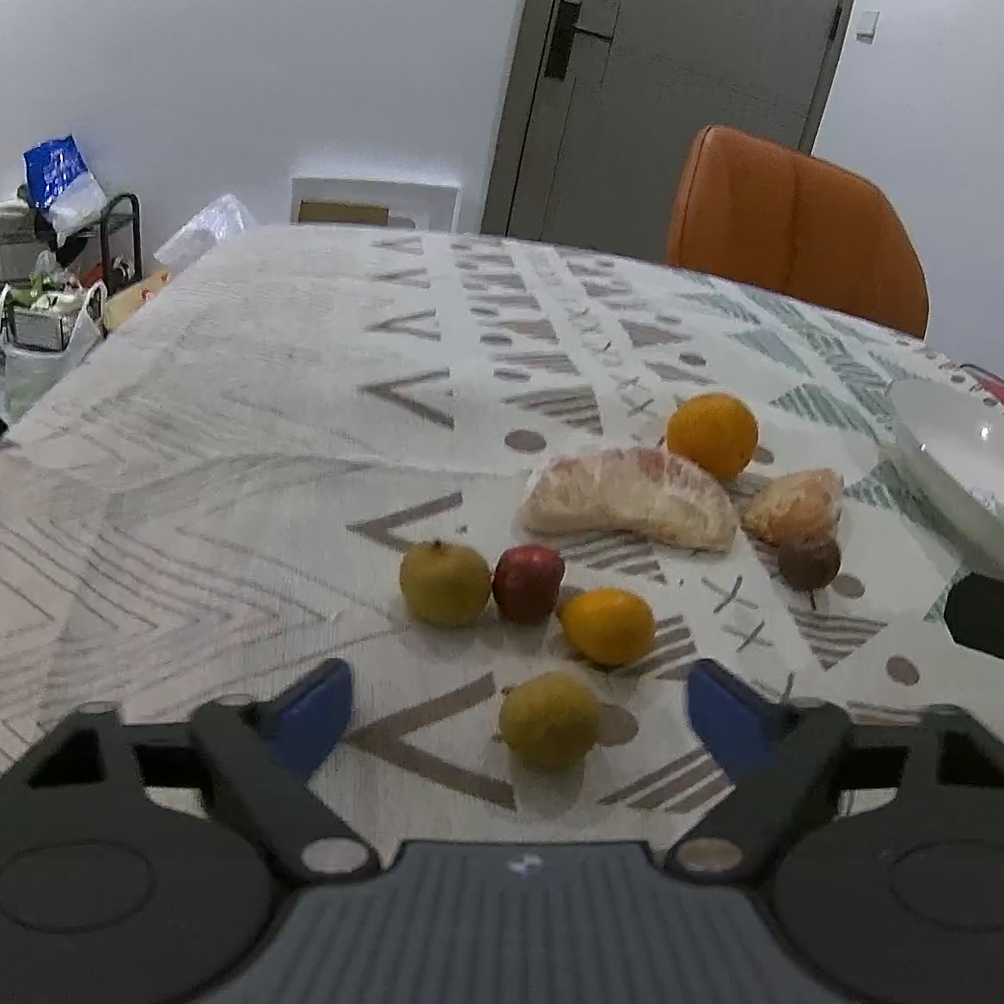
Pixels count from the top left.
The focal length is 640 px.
- Working right-to-left across the frame, which of the brownish-green fruit seen at (446, 581) and the small orange seen at (713, 430) gets handled last, the brownish-green fruit seen at (446, 581) or the small orange seen at (713, 430)?
- The brownish-green fruit
- Hit the patterned cloth seen at (198, 523) from its left side, as seen in the image: would it move toward the picture's middle?
- Yes
- When adding a border on one side to centre the small orange seen at (713, 430), which side is left without a border, left or right?
- Left
